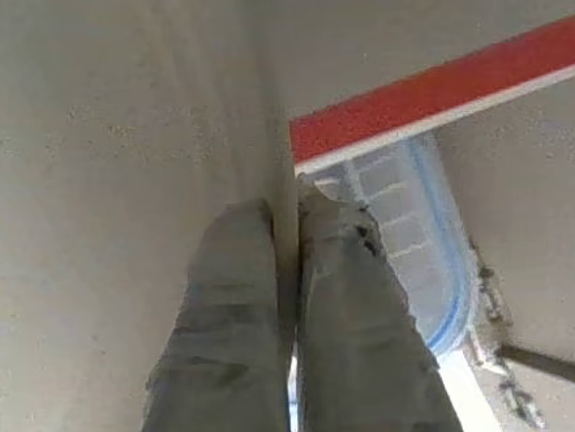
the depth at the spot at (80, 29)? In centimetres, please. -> Approximately 15.4 centimeters.
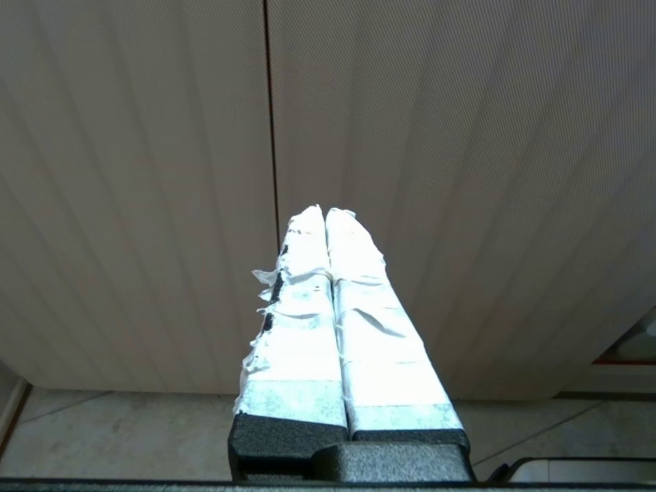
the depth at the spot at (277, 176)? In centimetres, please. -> Approximately 36.2 centimeters.
